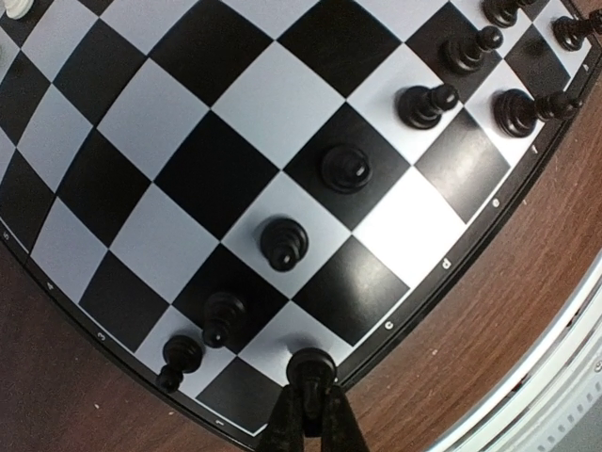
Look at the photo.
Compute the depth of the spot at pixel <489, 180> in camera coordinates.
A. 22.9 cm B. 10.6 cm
B
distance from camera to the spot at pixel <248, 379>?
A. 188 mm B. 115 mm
B
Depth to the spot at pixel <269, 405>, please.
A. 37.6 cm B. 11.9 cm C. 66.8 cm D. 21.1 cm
B
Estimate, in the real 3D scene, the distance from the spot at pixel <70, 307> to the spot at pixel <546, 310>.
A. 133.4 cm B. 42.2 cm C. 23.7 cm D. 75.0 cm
C
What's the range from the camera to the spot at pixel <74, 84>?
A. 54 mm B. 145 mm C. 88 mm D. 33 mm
C
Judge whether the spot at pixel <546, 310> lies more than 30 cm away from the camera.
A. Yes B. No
B
